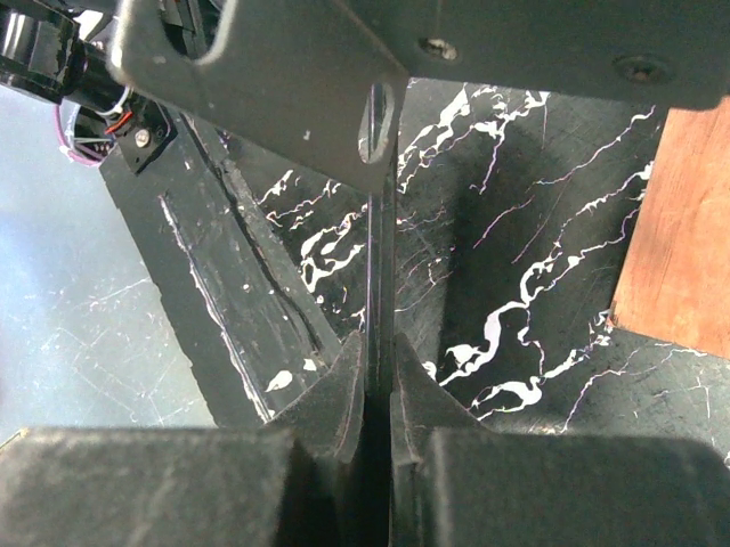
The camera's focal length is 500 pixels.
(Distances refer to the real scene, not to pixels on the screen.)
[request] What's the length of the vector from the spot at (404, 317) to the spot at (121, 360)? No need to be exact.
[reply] 13 in
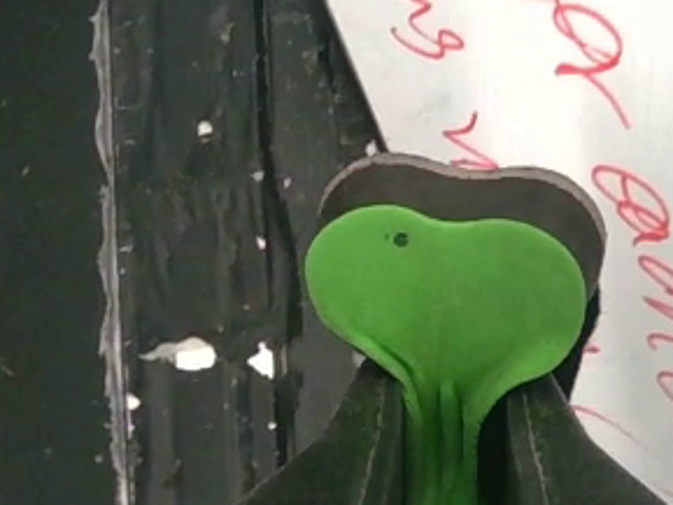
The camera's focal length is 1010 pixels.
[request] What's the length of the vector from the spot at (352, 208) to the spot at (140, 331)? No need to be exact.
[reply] 12 in
